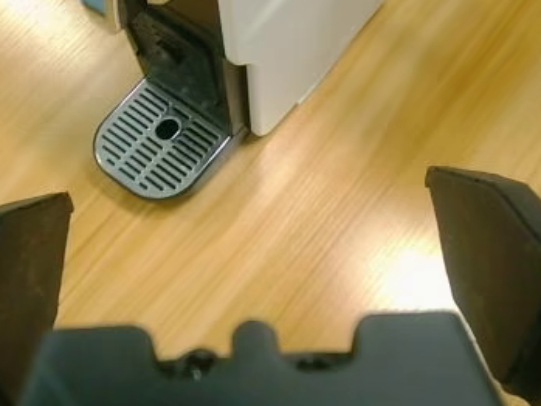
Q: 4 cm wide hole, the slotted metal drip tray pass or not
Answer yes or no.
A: No.
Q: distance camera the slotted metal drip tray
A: Approx. 32.9 cm.
